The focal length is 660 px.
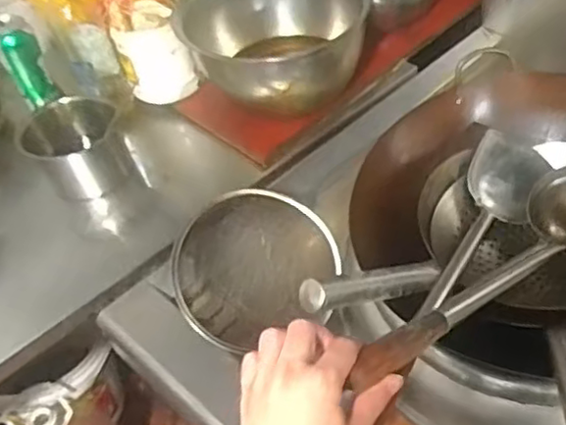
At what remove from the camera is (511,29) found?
1143 mm

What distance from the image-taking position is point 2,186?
1205 mm

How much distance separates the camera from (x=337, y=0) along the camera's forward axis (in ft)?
3.378

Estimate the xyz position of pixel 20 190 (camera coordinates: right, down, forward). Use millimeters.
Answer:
(-428, -35, 1216)

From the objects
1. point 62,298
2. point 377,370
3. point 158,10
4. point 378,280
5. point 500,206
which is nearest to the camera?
point 377,370

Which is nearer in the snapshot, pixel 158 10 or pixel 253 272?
pixel 253 272

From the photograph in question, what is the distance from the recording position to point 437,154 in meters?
0.904

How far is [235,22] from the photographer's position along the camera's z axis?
42.91 inches

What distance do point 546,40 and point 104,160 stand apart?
2.499 feet

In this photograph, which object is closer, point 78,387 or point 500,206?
point 500,206

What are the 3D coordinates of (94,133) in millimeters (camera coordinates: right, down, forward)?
(-277, -119, 1084)

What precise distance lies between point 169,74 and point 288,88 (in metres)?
0.226

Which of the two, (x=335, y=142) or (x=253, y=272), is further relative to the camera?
(x=335, y=142)

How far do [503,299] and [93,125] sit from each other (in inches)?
26.85

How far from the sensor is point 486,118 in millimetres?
885

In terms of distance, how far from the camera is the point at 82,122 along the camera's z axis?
1.083 metres

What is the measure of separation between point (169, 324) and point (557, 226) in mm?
523

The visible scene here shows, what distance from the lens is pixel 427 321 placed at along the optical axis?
562mm

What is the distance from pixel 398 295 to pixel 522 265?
0.516ft

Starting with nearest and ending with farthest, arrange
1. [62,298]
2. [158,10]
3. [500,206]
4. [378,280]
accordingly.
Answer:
[378,280]
[500,206]
[62,298]
[158,10]

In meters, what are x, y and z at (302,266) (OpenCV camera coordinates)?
(0.031, 0.075, 0.927)

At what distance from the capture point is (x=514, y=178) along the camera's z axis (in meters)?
0.880

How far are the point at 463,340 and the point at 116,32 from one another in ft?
2.305
